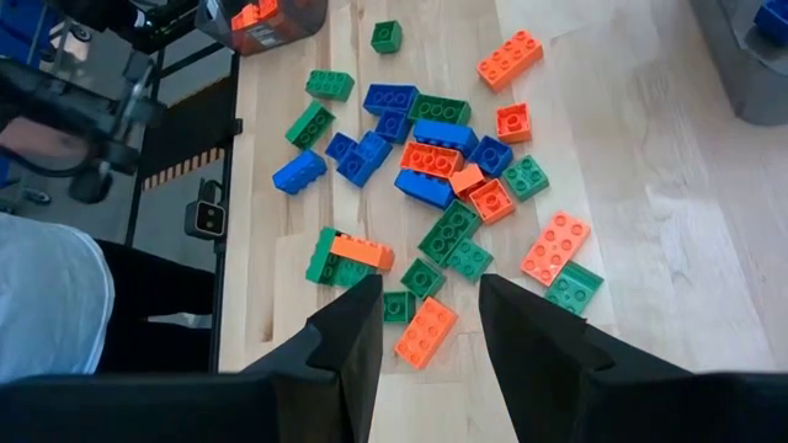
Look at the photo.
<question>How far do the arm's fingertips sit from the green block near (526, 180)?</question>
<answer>Estimated at 0.303 m.</answer>
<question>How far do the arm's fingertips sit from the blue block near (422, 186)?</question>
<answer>Estimated at 0.313 m.</answer>
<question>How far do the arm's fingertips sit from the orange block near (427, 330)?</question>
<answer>Estimated at 0.291 m.</answer>
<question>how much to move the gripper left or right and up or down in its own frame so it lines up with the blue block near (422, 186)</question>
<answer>Move 0.016 m right and 0.054 m down.</answer>
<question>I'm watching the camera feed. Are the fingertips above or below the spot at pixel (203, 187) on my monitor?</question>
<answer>The fingertips appear below the spot at pixel (203, 187) in the picture.</answer>
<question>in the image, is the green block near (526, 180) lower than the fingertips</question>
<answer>No.</answer>
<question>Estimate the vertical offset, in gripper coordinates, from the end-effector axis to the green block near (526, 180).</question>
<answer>The gripper should go 0.040 m down.</answer>
